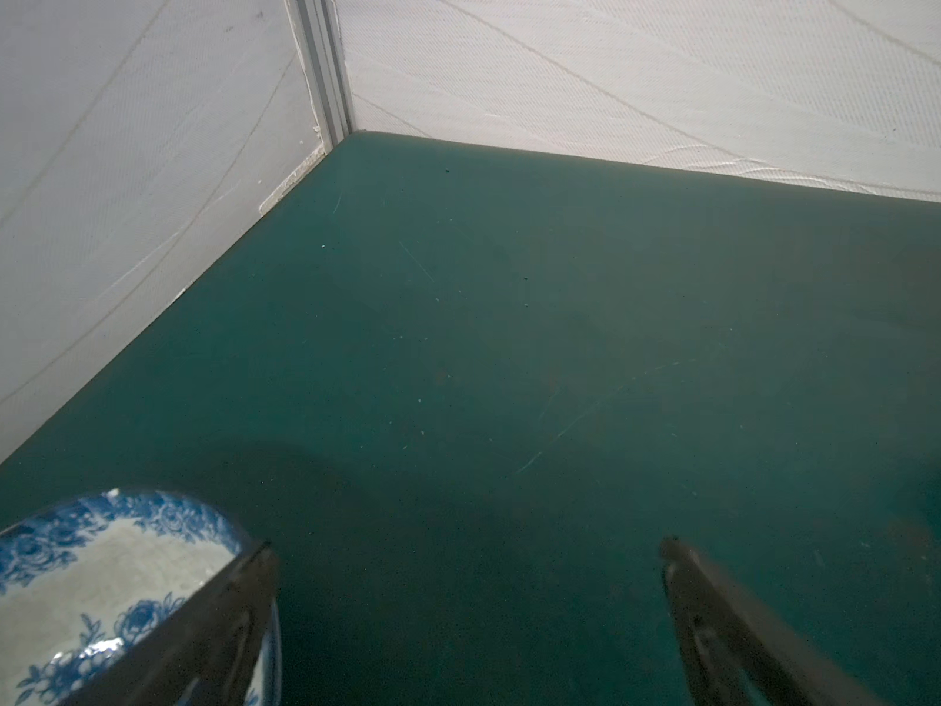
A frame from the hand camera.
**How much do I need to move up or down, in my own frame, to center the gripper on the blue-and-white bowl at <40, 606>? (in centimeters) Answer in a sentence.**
The vertical component of the blue-and-white bowl at <40, 606>'s offset from the gripper axis, in the wrist image, is 4.2 cm down.

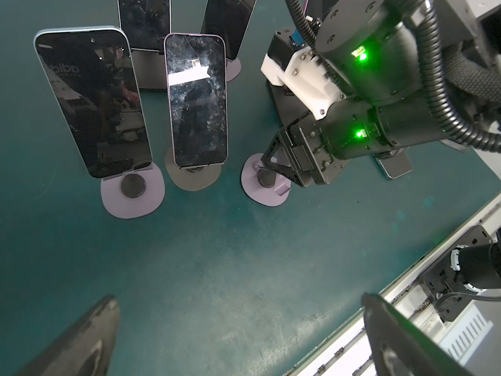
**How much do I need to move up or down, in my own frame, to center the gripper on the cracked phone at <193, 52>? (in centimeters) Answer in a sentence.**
The vertical component of the cracked phone at <193, 52>'s offset from the gripper axis, in the wrist image, is 6.9 cm up.

